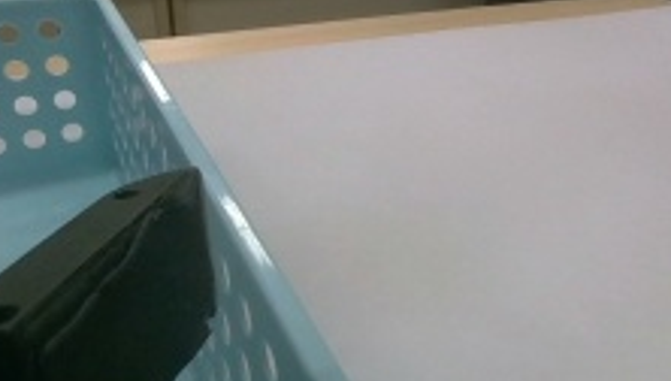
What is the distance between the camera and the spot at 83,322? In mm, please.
69 mm
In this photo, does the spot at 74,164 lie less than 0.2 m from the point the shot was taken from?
no
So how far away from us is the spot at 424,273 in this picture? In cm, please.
27.1 cm
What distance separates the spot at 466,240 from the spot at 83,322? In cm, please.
23.6 cm
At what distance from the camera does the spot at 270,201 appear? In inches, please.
12.3 in
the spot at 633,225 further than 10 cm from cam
yes
